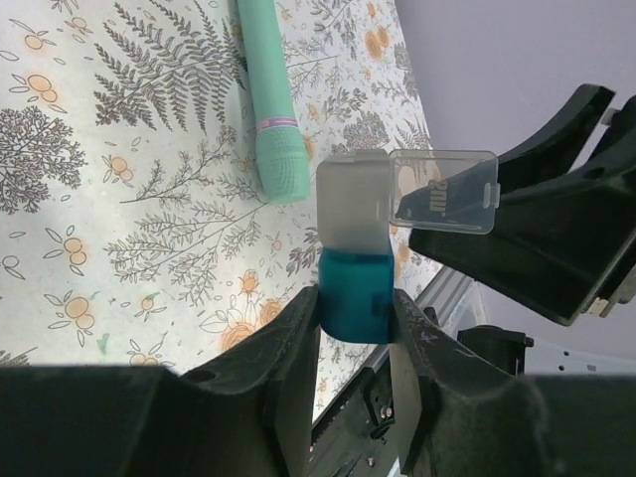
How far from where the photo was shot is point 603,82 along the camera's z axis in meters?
0.57

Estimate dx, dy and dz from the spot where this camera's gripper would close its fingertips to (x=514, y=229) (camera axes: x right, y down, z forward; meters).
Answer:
(0.072, -0.024, 0.029)

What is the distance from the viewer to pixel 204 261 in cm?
33.5

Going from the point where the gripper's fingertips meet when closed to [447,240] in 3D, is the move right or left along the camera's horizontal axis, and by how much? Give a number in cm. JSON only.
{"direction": "right", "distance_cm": 4.5}

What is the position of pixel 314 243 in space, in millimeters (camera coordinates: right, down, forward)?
(-2, 6, 438)

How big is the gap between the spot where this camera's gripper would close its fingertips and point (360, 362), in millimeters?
348

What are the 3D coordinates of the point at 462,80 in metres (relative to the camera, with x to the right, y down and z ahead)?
(0.236, -0.257, 0.677)

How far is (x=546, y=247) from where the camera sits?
0.582 ft

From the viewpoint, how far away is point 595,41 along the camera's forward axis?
55.9 cm

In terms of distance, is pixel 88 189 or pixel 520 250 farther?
pixel 88 189

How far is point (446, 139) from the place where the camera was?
72.5 cm

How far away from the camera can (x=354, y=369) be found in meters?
0.46

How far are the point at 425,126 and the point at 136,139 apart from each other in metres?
0.50

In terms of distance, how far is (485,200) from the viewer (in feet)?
0.42

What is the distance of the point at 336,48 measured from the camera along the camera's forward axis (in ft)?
1.68

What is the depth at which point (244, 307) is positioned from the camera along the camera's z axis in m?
0.36

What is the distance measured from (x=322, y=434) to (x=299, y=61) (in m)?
0.38

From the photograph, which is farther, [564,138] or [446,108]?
[446,108]

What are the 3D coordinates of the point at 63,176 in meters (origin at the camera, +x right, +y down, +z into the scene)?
(-0.150, -0.037, 0.268)

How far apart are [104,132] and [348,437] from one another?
35.4 cm

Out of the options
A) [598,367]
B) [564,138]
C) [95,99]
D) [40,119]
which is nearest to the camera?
[564,138]

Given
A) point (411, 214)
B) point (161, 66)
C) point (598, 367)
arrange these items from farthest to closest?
point (598, 367), point (161, 66), point (411, 214)

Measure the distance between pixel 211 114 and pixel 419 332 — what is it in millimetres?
308

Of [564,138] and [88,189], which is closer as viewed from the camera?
[564,138]

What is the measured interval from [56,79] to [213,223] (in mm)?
135

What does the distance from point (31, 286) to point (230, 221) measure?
0.479 feet

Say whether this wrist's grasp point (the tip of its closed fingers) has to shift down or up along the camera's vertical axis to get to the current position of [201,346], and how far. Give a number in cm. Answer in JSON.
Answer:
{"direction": "down", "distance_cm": 5.9}
